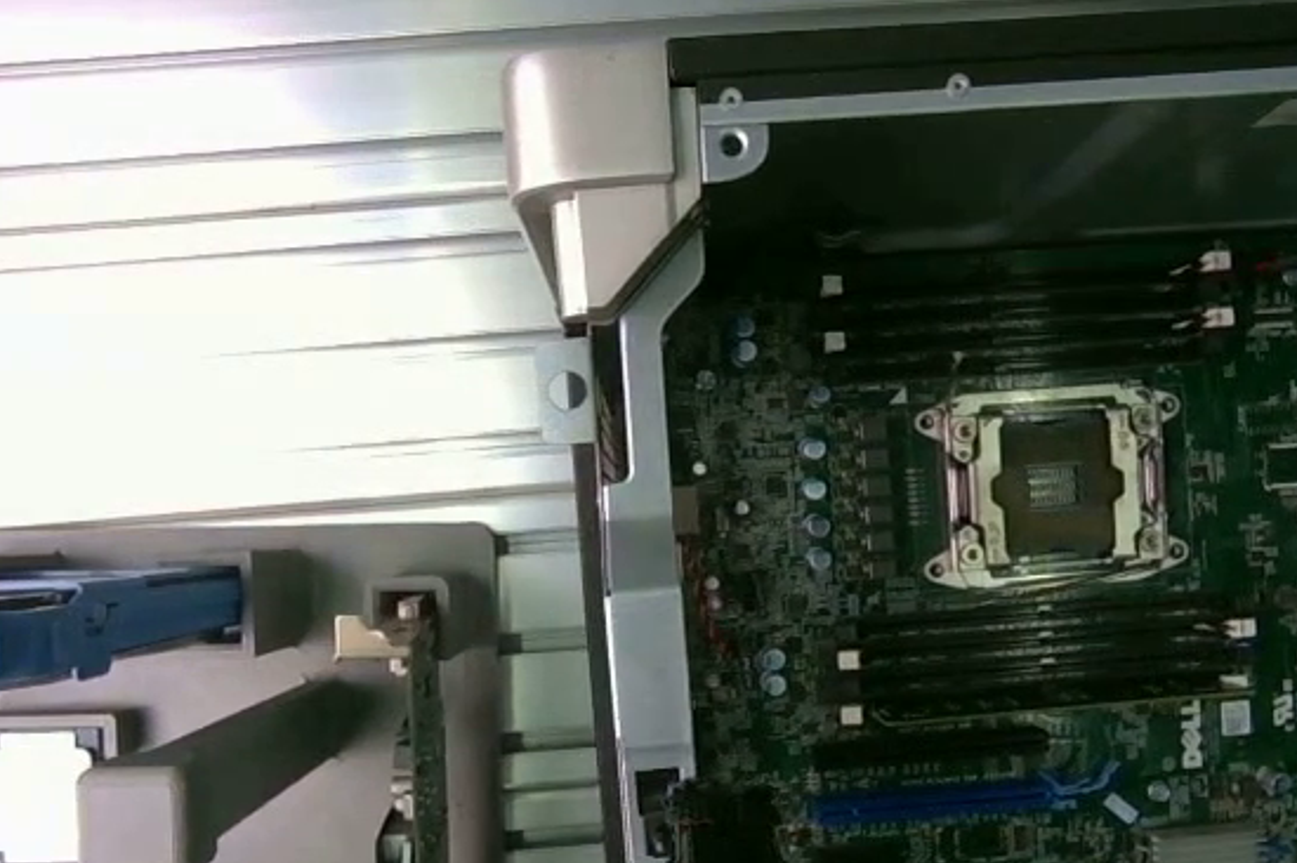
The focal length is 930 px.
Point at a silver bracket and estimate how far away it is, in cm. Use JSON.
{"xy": [564, 364], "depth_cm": 21.5}
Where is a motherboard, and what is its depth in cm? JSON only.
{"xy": [1045, 529], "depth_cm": 34.9}
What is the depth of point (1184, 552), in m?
0.352
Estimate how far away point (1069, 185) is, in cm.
29.1
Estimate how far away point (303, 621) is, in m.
0.360
